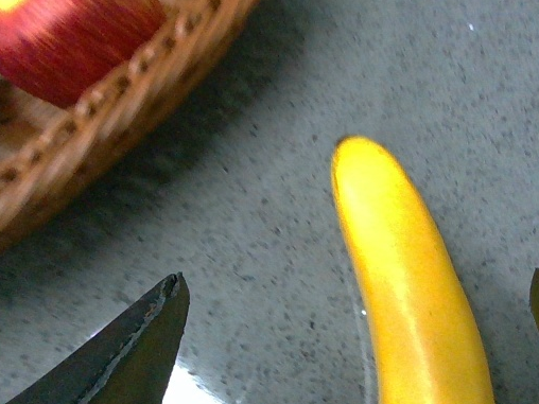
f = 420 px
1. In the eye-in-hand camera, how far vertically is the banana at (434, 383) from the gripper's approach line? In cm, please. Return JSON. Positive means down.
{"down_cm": 4.9}
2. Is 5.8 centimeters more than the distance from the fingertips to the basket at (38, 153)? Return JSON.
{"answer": false}
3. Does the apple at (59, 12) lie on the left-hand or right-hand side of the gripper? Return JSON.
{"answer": "left"}
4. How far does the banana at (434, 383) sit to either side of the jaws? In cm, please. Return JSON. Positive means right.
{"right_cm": 3.1}
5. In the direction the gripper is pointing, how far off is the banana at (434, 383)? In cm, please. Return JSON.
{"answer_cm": 0.8}
